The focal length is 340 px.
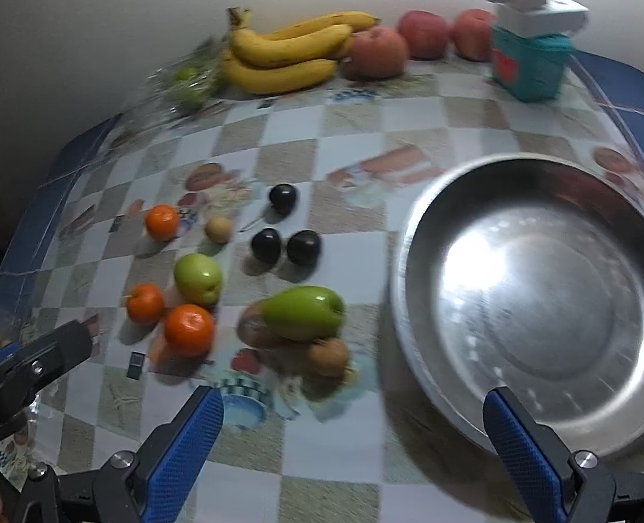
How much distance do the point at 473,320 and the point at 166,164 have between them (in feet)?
1.31

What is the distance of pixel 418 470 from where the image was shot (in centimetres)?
17.0

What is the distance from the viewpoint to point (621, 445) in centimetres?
11.2

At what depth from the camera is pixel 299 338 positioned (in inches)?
8.50

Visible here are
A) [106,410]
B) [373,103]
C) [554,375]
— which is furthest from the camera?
[373,103]

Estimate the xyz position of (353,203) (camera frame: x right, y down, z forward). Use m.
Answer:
(0.027, -0.050, 0.285)

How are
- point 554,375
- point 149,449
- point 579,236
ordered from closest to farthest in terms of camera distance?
point 149,449
point 554,375
point 579,236

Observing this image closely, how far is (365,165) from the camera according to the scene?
11.97 inches

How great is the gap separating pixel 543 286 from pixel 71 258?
539 mm

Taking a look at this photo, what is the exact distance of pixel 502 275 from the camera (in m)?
0.22

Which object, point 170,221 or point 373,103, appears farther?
point 373,103

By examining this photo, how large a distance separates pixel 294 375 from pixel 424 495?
4.69 inches

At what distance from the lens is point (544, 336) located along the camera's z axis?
189 mm

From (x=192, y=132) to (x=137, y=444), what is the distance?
1.261 ft

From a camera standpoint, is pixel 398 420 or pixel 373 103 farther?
pixel 373 103

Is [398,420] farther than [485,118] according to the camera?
No

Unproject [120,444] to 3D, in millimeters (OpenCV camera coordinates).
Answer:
(-183, 153, 224)

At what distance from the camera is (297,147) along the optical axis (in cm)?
34.0

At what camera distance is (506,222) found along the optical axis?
0.24 meters

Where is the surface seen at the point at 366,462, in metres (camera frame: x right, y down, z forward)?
(0.026, 0.125, 0.180)

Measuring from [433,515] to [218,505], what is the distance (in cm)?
14.8

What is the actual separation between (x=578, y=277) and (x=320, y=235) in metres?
0.20

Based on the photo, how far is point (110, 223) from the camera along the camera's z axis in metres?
0.38
